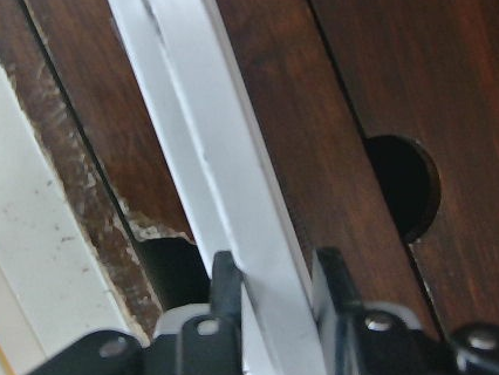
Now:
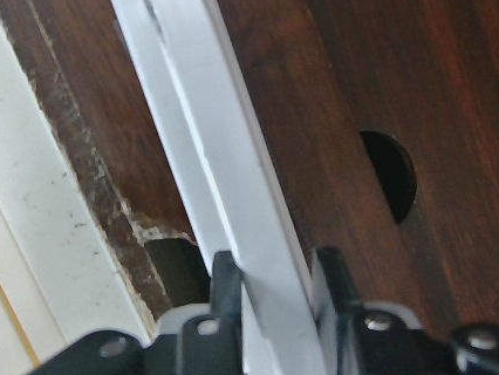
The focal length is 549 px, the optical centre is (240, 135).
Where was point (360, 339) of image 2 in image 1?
on the gripper
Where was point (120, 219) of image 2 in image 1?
[112, 234]
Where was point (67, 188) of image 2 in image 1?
[52, 198]
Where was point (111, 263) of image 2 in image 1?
[103, 281]
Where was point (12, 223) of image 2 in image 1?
out of view
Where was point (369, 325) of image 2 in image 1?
on the gripper
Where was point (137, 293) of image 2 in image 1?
[132, 316]
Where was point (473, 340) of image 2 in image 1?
on the gripper
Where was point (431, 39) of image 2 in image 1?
[461, 32]
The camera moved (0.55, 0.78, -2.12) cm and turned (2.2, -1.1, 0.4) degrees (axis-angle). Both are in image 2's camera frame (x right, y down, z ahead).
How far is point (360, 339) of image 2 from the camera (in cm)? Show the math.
In image 1: it moves with the camera, so can't triangulate
Depth ≈ 10.4 cm
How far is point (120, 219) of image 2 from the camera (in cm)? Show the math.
In image 1: (112, 234)
Lens distortion: small
With the camera's turn undone = (112, 234) rotated by (-2.2, 1.1, -0.4) degrees = (123, 256)
Parallax in y = 256 − 219 = 37 px
Pixels from centre = 256 − 135 = 121 px
Depth = (focal length × move down − pixels from centre × move ahead) / parallax = (549 × 0.78 − 121 × (-2.12)) / 37 = (428.22 − (-256.52)) / 37 = 684.74 / 37 = 18.5 cm
